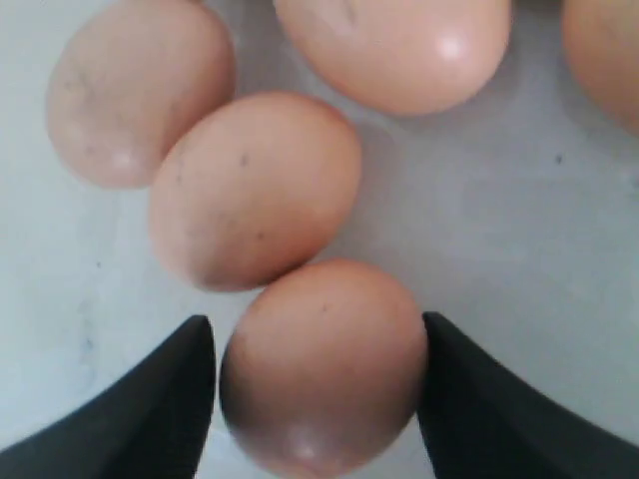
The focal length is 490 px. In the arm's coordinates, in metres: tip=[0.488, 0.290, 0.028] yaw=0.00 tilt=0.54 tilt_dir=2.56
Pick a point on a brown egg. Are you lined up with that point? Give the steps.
Brown egg: at (324, 359)
Where the gripper would land: (315, 349)
Offset right in the image ≈ 0.013 m
Offset up in the image ≈ 0.008 m (measured parallel to the ground, though from here the point appears below the landing spot)
Image right, in the arm's axes = (cos(yaw), sin(yaw)) = (cos(0.00), sin(0.00)) = (1.000, 0.000)
Image up, in the arm's axes = (-sin(yaw), cos(yaw)) = (0.000, 1.000)
Move = offset right * image right + offset up * image up = 0.013 * (1.000, 0.000) + 0.008 * (0.000, 1.000) = (0.013, 0.008) m
Goal = tip + move = (0.488, 0.290) + (0.013, 0.008) = (0.501, 0.298) m
Distance to move = sqrt(0.013^2 + 0.008^2) = 0.015 m
Lined up (within 0.02 m)? 0.015 < 0.02, so yes
